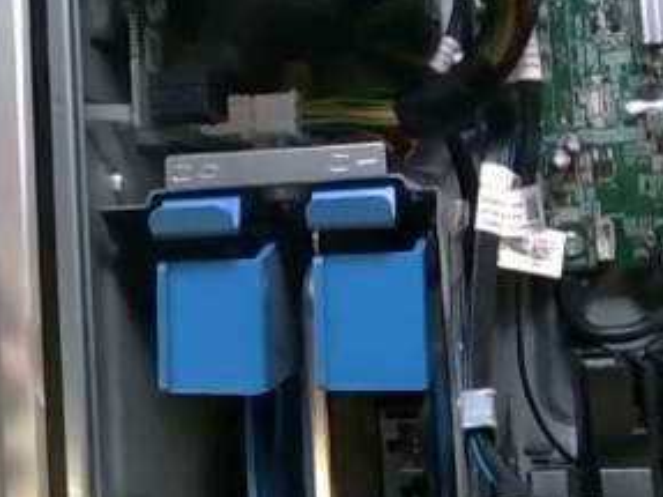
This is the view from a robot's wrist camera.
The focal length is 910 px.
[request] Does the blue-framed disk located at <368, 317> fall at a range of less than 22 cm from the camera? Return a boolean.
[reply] True
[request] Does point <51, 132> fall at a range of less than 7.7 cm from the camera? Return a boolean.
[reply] False
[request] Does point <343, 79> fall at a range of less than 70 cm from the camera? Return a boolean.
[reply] True
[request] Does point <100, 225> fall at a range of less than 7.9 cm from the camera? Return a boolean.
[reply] False
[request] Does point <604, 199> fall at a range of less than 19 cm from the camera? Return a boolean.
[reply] False
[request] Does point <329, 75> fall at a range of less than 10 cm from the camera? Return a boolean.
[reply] False
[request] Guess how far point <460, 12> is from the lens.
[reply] Approx. 30.8 cm.
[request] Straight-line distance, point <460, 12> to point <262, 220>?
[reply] Approx. 15.6 cm.
